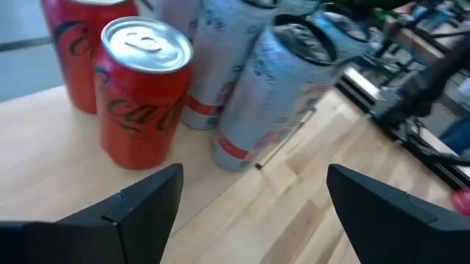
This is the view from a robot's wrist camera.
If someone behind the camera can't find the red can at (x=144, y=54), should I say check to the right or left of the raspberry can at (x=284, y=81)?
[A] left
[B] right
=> A
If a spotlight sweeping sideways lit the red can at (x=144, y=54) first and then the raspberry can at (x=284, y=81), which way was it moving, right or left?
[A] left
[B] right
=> B
